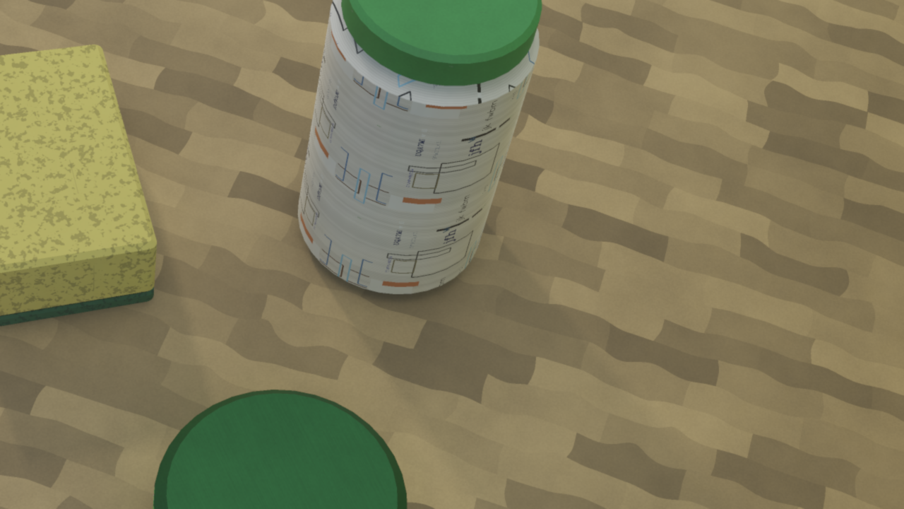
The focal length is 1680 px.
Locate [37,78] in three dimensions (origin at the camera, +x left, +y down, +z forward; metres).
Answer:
(0.159, -0.068, 0.645)

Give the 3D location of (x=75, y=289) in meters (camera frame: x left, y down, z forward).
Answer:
(0.138, 0.013, 0.615)

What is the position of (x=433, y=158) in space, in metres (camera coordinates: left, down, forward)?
(0.007, -0.034, 0.586)

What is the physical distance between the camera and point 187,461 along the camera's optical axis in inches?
22.06

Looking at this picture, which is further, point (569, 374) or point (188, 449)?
point (569, 374)

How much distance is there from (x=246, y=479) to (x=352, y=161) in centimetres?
12.0

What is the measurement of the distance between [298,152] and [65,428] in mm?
159

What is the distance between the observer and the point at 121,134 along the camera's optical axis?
63.6 centimetres

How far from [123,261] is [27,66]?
0.311ft

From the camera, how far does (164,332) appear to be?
0.630 metres

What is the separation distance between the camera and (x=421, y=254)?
0.633 m

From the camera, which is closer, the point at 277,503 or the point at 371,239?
the point at 277,503

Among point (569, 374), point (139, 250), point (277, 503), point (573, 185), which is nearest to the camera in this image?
point (277, 503)

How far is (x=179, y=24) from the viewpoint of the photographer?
28.50 inches

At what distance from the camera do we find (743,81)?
763 mm

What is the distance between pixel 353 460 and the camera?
1.875 ft

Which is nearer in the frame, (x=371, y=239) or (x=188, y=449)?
(x=188, y=449)

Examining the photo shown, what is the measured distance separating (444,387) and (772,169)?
19.3 centimetres

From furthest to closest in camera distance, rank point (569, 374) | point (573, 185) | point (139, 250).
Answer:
point (573, 185) → point (569, 374) → point (139, 250)

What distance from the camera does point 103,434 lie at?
1.970ft

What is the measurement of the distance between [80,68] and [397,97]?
0.507ft

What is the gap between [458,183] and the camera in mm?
603

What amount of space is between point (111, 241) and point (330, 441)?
0.111m
